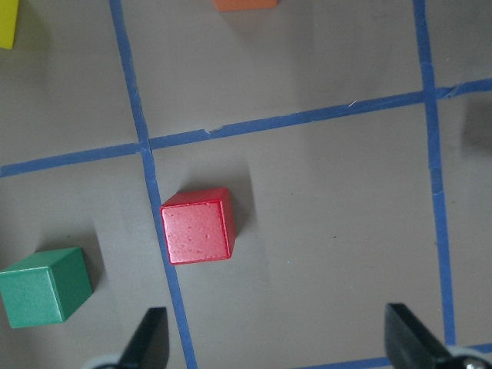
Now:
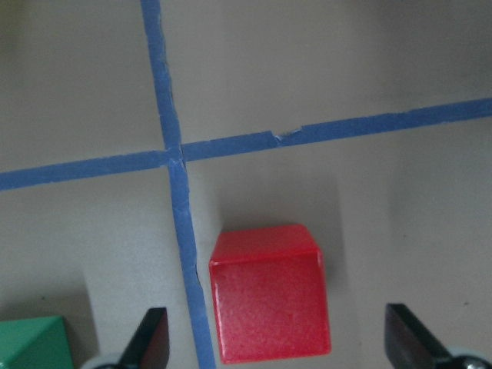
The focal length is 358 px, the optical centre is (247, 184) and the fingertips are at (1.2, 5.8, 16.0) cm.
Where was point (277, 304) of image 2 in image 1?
[199, 230]
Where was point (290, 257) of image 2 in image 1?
[205, 203]
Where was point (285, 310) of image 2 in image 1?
[204, 233]
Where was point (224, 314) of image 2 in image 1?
[170, 236]
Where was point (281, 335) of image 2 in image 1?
[202, 247]
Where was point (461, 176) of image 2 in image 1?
[326, 155]
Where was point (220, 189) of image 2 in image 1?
[174, 166]
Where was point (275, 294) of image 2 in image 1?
[198, 224]
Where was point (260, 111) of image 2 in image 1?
[197, 117]
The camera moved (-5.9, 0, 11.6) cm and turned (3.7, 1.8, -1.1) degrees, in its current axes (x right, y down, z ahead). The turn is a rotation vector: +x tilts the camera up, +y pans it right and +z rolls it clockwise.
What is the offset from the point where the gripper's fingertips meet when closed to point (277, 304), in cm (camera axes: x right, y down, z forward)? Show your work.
In image 1: (199, 230)
Lens distortion: small
With the camera's turn undone = (199, 230) rotated by (-3.7, -1.8, 1.1) degrees = (186, 253)
Shift in x = 186 - 277 = -91 px
Pixels from centre = 186 - 247 = -61 px
Depth = (focal length * move right - pixels from centre * move ahead) / shift = (358 * (-5.9) - (-61) * 11.6) / (-91) = (-2112.2 - (-707.6)) / (-91) = -1404.6 / (-91) = 15.4 cm
Right of the camera = (x - centre x) * depth / focal length = (277 - 247) * 15.4 / 358 = 1.3 cm
Down from the camera = (y - centre y) * depth / focal length = (304 - 184) * 15.4 / 358 = 5.2 cm
Offset = (right, down, depth) - fingertips = (1.3, 5.2, 15.4) - (1.2, 5.8, 16.0) = (0.1, -0.6, -0.6) cm
Would the fingertips close on that exact spot? yes
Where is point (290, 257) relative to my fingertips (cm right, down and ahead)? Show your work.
In image 1: (205, 203)
Lens distortion: small
With the camera's turn undone = (205, 203) rotated by (-3.7, -1.8, 1.1) degrees = (193, 225)
Shift in x = 193 - 290 = -97 px
Pixels from centre = 193 - 247 = -54 px
Depth = (focal length * move right - pixels from centre * move ahead) / shift = (358 * (-5.9) - (-54) * 11.6) / (-97) = (-2112.2 - (-626.4)) / (-97) = -1485.8 / (-97) = 15.3 cm
Right of the camera = (x - centre x) * depth / focal length = (290 - 247) * 15.3 / 358 = 1.8 cm
Down from the camera = (y - centre y) * depth / focal length = (257 - 184) * 15.3 / 358 = 3.1 cm
Offset = (right, down, depth) - fingertips = (1.8, 3.1, 15.3) - (1.2, 5.8, 16.0) = (0.6, -2.7, -0.7) cm
Would the fingertips close on that exact spot? no
